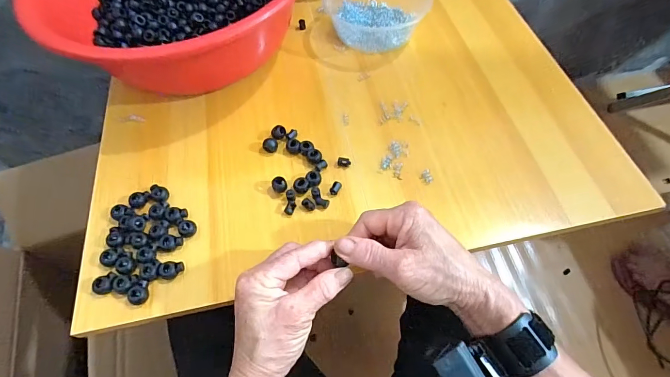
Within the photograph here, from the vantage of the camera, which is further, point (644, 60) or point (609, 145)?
point (644, 60)

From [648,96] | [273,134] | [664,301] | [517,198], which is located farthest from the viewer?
[648,96]

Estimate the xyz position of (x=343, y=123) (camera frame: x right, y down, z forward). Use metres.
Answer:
(0.010, -0.079, 0.442)

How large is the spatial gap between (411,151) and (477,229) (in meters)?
0.11

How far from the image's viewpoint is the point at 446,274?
268 mm

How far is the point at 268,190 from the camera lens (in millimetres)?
399

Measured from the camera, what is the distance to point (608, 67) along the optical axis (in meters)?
1.07

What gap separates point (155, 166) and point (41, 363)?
1.746 feet

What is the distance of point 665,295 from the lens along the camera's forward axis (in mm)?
744

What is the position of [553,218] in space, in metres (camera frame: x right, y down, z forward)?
(0.222, 0.031, 0.366)

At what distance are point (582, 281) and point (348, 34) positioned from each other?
74.4cm

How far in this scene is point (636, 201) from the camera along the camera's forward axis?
0.38m

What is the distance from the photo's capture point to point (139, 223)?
14.57 inches

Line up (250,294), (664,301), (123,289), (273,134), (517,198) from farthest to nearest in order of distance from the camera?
1. (664,301)
2. (273,134)
3. (517,198)
4. (123,289)
5. (250,294)

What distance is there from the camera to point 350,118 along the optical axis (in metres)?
0.45

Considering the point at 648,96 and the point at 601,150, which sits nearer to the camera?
the point at 601,150

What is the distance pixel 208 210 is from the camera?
389 millimetres

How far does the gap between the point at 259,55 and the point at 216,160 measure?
17.2 centimetres

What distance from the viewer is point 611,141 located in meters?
0.41

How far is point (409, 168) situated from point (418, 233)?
0.14m

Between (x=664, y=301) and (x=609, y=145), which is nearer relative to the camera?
(x=609, y=145)

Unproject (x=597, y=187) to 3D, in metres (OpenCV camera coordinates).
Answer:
(0.279, -0.001, 0.383)

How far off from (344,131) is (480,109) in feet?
0.55
